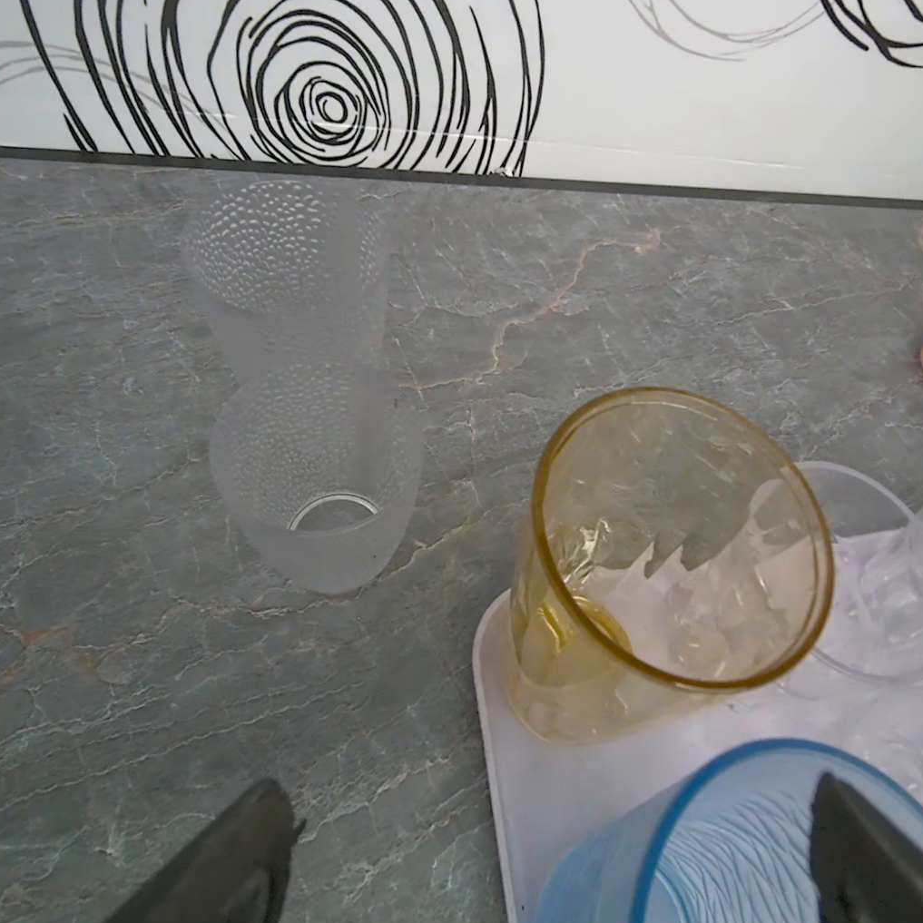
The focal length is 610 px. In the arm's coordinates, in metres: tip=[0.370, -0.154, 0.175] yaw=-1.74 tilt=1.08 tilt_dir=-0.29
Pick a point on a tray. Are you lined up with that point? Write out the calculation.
Tray: pixel (561, 791)
Where the gripper would land if lowered vertically: (449, 871)
Offset right in the image ≈ 0.042 m
Offset up in the image ≈ 0.025 m
Image right, in the arm's axes = (cos(yaw), sin(yaw)) = (cos(-1.74), sin(-1.74)) = (-0.168, -0.986)
Image up, in the arm's axes = (-sin(yaw), cos(yaw)) = (0.986, -0.168)
Move = offset right × image right + offset up × image up = 0.042 × (-0.168, -0.986) + 0.025 × (0.986, -0.168) = (0.018, -0.046) m
Target = tip + move = (0.370, -0.154) + (0.018, -0.046) = (0.388, -0.200) m
Distance to move = √(0.018² + (-0.046)²) = 0.049 m
Lined up (within 0.02 m)? 0.049 ≥ 0.02, so no
